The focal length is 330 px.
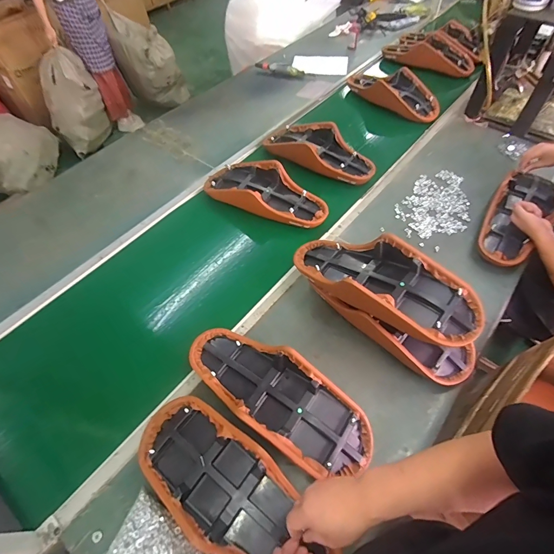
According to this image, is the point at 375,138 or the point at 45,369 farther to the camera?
the point at 375,138

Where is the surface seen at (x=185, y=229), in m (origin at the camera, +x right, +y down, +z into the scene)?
(-0.354, -0.184, 1.277)

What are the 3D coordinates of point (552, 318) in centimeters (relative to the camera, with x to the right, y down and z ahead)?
(87.3, 13.3, 104.1)

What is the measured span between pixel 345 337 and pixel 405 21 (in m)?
2.340

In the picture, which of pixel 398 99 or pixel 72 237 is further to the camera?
pixel 398 99

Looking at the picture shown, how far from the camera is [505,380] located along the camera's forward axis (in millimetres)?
891

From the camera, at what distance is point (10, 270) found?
3.619ft

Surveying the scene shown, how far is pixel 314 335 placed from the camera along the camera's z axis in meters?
0.888

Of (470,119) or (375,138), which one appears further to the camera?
(375,138)

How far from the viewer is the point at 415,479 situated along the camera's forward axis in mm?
415

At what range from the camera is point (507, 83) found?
57.82 inches

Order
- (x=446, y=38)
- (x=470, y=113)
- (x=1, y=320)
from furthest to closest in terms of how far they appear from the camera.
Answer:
(x=446, y=38), (x=470, y=113), (x=1, y=320)

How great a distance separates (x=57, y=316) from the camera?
3.655ft

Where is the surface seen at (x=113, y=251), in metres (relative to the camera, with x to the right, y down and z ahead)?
(-0.555, -0.087, 1.114)

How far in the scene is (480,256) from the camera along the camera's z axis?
100.2cm

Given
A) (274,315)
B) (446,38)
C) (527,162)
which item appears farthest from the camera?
(446,38)

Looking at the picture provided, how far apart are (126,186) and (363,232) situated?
0.912m

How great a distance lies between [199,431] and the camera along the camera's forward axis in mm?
709

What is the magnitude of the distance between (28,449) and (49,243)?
0.669m

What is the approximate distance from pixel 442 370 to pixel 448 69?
167.4 centimetres

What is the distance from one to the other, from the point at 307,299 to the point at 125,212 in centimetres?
80.9

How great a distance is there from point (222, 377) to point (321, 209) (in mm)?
650

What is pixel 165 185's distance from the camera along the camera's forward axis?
130.8 centimetres
